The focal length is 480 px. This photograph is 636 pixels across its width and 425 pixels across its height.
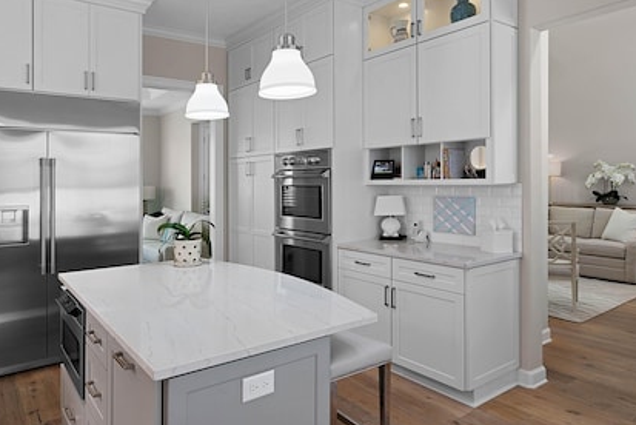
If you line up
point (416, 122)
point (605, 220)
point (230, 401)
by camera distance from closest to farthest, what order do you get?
point (230, 401) → point (416, 122) → point (605, 220)

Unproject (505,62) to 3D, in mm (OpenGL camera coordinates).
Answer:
(1211, 978, -3163)

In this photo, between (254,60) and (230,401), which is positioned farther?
(254,60)

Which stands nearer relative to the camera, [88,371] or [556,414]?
[88,371]

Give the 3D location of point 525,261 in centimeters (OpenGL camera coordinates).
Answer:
(139, -32, -334)

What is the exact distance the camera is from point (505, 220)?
11.3 ft

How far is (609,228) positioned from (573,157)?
82.3 inches

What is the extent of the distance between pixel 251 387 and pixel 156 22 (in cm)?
390

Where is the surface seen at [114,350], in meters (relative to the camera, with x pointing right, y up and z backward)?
(-0.72, -0.49, -1.68)

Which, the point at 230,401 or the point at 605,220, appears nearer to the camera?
the point at 230,401

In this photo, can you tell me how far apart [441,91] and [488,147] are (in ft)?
1.71

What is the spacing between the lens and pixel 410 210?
13.3 ft

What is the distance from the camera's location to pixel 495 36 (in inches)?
122

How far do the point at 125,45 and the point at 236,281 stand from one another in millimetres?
2444

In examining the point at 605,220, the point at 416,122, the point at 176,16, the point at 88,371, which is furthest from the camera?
the point at 605,220

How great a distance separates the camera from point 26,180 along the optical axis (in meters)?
3.32

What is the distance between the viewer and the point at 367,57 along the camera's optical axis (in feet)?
12.8

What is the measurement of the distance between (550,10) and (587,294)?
3973mm

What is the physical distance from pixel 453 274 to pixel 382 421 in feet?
3.61

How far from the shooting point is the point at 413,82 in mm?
3522

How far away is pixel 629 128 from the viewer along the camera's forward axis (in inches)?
316

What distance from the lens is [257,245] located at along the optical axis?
4.71 metres

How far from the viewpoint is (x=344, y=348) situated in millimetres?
2093
